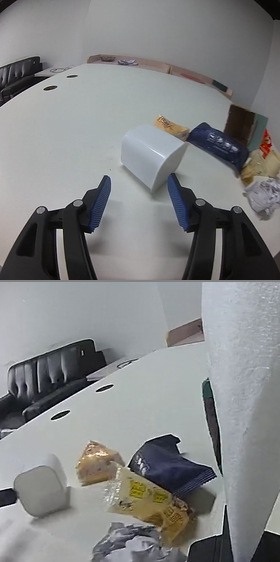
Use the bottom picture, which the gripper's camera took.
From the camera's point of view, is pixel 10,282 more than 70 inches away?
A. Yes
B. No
A
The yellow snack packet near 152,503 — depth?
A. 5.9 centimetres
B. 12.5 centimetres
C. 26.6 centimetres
C
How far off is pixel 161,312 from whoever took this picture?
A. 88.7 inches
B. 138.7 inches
A
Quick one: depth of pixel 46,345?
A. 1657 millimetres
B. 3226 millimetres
B
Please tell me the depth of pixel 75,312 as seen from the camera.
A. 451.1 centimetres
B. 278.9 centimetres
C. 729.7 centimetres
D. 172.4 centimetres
B
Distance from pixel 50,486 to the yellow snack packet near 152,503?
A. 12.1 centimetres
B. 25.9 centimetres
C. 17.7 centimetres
C
